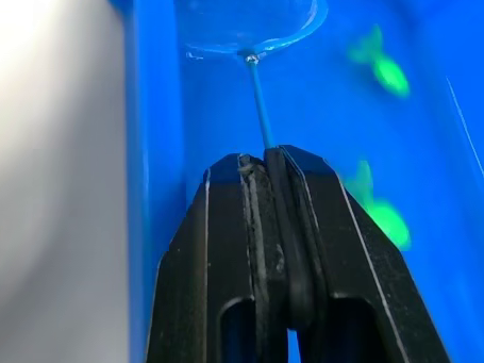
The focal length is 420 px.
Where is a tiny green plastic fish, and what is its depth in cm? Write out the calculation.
Location: (370, 54)
Opposite edges: (361, 39), (408, 91)
Span in the image = sqrt((408 - 361)^2 + (91 - 39)^2) = 70 px
True span ≈ 4.1 cm
Distance = focal length * true span / span in the image = 420 * 4.1 / 70 = 24.6 cm
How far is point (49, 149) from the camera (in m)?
0.164
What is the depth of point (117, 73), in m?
0.188
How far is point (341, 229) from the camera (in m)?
0.063
